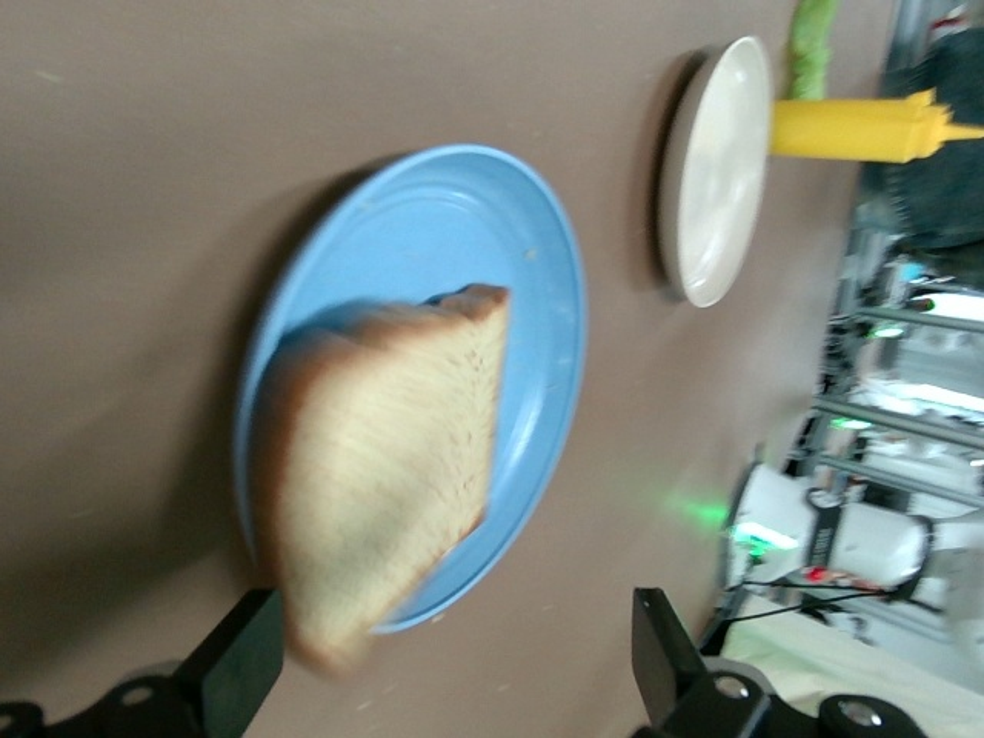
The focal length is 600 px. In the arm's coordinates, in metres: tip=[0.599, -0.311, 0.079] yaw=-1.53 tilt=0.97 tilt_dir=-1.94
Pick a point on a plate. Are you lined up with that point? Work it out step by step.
Plate: at (463, 214)
Spot straight below the gripper: (353, 540)
Offset right in the picture: about 0.104 m
Offset up in the picture: about 0.084 m
Picture right, in the arm's axes = (cos(yaw), sin(yaw)) = (cos(-1.53), sin(-1.53)) = (0.041, -0.999)
Picture up, in the arm's axes = (-sin(yaw), cos(yaw)) = (0.999, 0.041)
Move = offset right * picture right + offset up * picture up = 0.104 * (0.041, -0.999) + 0.084 * (0.999, 0.041) = (0.088, -0.100) m
Target = tip + move = (0.599, -0.311) + (0.088, -0.100) = (0.687, -0.411) m
Length of the move = sqrt(0.088^2 + (-0.100)^2) = 0.133 m
Lined up (within 0.02 m)? 0.133 >= 0.02, so no
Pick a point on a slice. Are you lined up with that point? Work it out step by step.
Slice: at (385, 462)
Spot straight below the gripper: (353, 540)
Offset right in the picture: about 0.020 m
Offset up in the picture: about 0.017 m
Picture right, in the arm's axes = (cos(yaw), sin(yaw)) = (cos(-1.53), sin(-1.53)) = (0.041, -0.999)
Picture up, in the arm's axes = (-sin(yaw), cos(yaw)) = (0.999, 0.041)
Move = offset right * picture right + offset up * picture up = 0.020 * (0.041, -0.999) + 0.017 * (0.999, 0.041) = (0.018, -0.019) m
Target = tip + move = (0.599, -0.311) + (0.018, -0.019) = (0.617, -0.330) m
Length of the move = sqrt(0.018^2 + (-0.019)^2) = 0.026 m
Lined up (within 0.02 m)? 0.026 >= 0.02, so no
